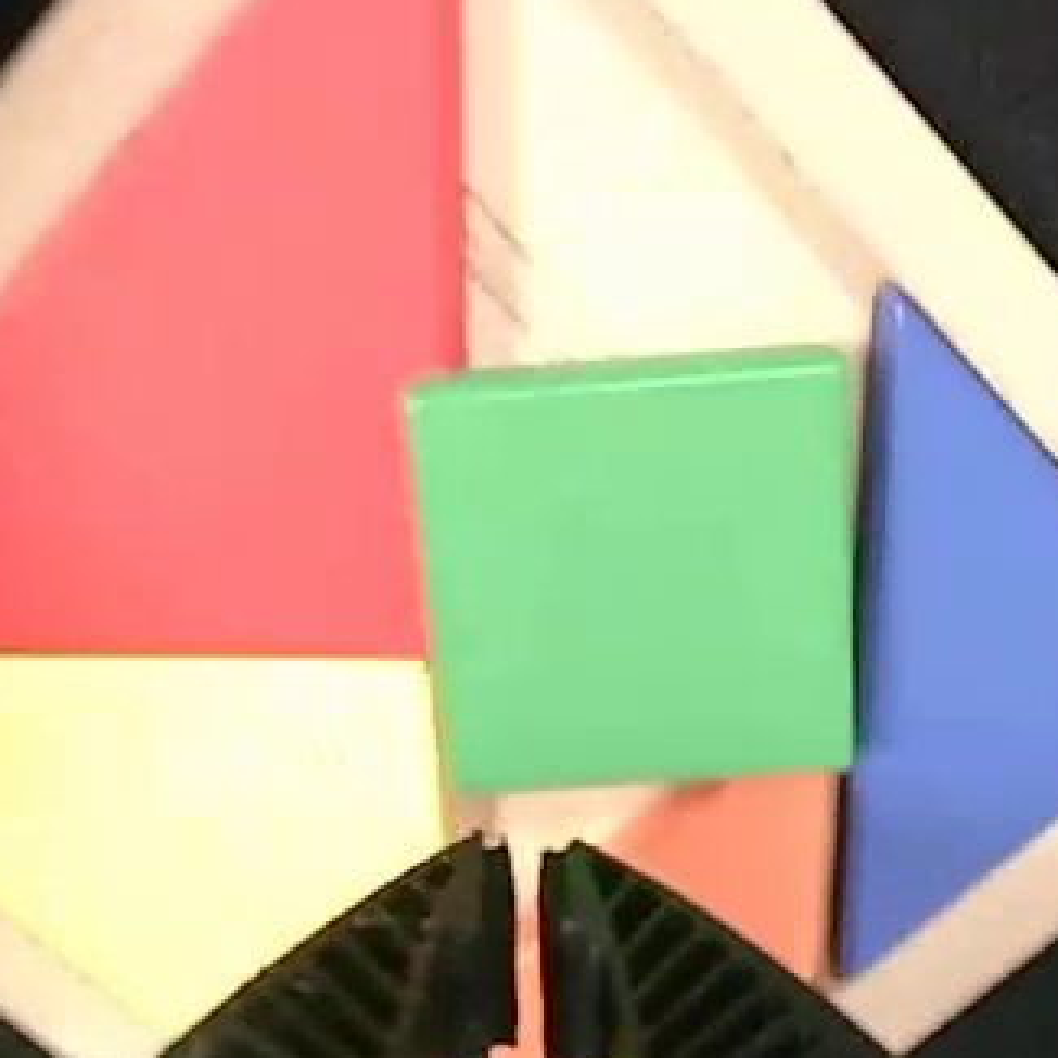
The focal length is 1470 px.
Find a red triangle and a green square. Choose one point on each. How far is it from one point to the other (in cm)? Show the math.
Red triangle: at (151, 460), depth ≈ 12.9 cm
Green square: at (633, 519), depth ≈ 12.5 cm
Difference in the image plane ≈ 4.2 cm
Depth difference = 12.9 - 12.5 = 0.4 cm
Straight-line distance = sqrt(difference in the image plane^2 + depth difference^2) = sqrt(4.2^2 + 0.4^2) = 4.2 cm
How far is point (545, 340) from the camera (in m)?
0.13
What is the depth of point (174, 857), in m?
0.15
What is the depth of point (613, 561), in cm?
12.7
